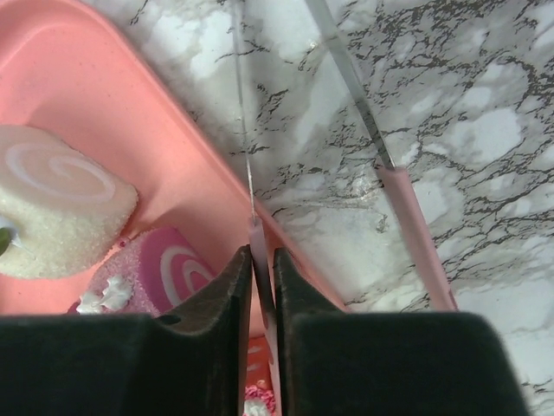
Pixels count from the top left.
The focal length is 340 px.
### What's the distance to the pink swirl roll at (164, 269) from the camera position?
Roughly 134 millimeters

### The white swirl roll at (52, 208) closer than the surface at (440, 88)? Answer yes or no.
Yes

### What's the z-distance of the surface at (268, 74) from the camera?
Roughly 137 millimeters

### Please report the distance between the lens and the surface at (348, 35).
Roughly 131 millimeters

